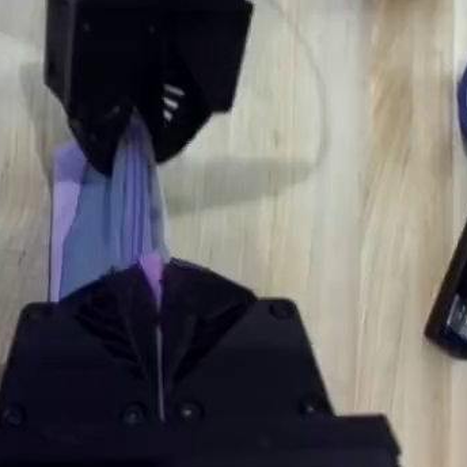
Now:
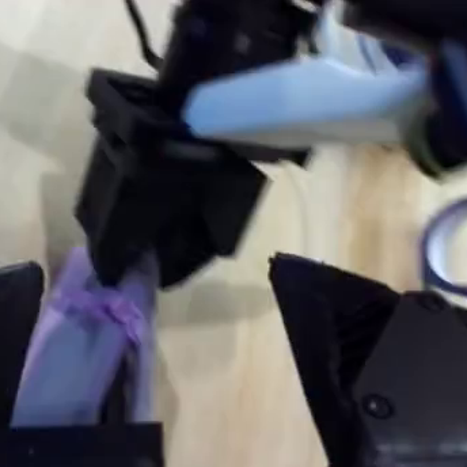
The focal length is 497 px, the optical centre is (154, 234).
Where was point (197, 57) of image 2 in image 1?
out of view
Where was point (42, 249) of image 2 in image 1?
[37, 140]
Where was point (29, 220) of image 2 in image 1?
[18, 111]
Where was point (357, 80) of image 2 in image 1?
out of view
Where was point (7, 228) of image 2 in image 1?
out of view
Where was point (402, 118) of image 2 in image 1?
out of view
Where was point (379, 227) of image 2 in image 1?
[407, 80]
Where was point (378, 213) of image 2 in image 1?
[405, 66]
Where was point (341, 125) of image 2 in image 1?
out of view
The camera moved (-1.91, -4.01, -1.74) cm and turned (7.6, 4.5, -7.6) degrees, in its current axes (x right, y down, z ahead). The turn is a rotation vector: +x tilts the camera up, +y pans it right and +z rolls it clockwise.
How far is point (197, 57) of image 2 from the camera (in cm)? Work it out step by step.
Same point in image 1: out of view, so can't triangulate
Estimated depth ~ 22.1 cm
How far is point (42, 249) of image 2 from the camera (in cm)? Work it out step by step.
Same point in image 1: (37, 140)
Lens distortion: small
Without the rotation = (37, 140) rotated by (-7.6, -4.5, 7.6) degrees = (7, 188)
Disparity in y = 188 - 249 = -61 px
Pixels from centre = 188 - 234 = -46 px
Depth = (focal length * move down - pixels from centre * move ahead) / disparity = (497 * (-4.01) - (-46) * (-1.74)) / (-61) = (-1992.97 - 80.04) / (-61) = -2073.01 / (-61) = 34.0 cm
